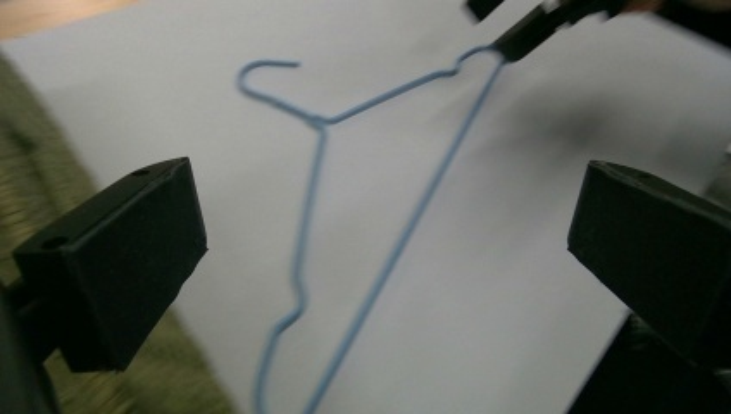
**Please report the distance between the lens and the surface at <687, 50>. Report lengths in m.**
0.446 m

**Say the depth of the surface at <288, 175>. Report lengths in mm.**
276 mm

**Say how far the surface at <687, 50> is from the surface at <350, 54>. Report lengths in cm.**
41.1 cm

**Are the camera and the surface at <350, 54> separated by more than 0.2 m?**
Yes

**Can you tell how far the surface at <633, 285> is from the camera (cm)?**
7.3 cm

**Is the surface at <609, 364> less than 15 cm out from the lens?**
No

